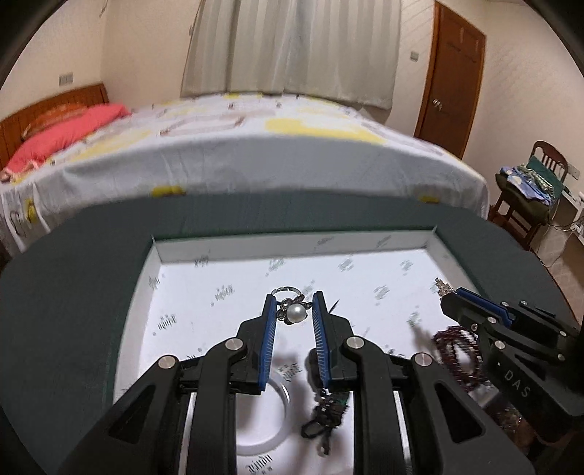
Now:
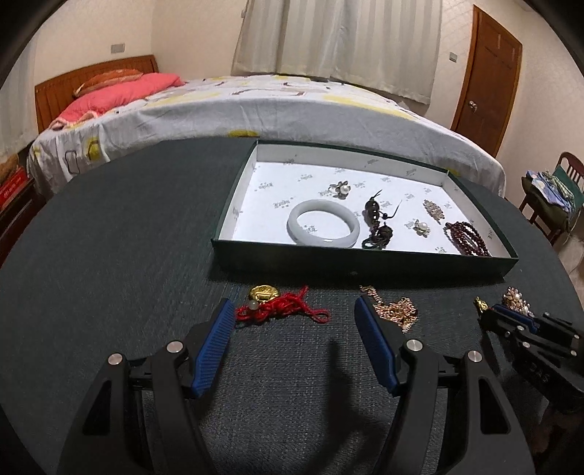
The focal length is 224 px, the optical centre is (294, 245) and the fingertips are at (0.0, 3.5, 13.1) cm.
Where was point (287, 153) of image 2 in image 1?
[197, 250]
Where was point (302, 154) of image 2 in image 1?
[217, 249]
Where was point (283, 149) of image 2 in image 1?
[191, 246]
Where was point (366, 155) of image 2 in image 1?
[313, 234]
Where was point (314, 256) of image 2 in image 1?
out of view
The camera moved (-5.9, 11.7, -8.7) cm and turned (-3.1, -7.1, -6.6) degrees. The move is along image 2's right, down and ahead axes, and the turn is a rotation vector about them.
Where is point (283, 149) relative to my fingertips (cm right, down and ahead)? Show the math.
Match in image 1: (191, 246)
Lens distortion: too large to triangulate
Depth by eye: about 30.3 cm
Right of the camera: about -1.6 cm
Down from the camera: about -13.8 cm
From the fingertips = (right, down, depth) - fingertips = (-1.6, -13.8, 30.3) - (0.0, 3.5, 13.1) = (-1.6, -17.3, 17.2) cm
Is that point where the fingertips would close? no
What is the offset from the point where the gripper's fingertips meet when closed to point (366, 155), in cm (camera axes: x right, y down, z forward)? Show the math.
Match in image 1: (313, 234)
Lens distortion: too large to triangulate
Depth by eye: about 30.6 cm
Right of the camera: about 10.8 cm
Down from the camera: about -13.6 cm
From the fingertips = (right, down, depth) - fingertips = (10.8, -13.6, 30.6) - (0.0, 3.5, 13.1) = (10.8, -17.1, 17.5) cm
Is that point where the fingertips would close? no
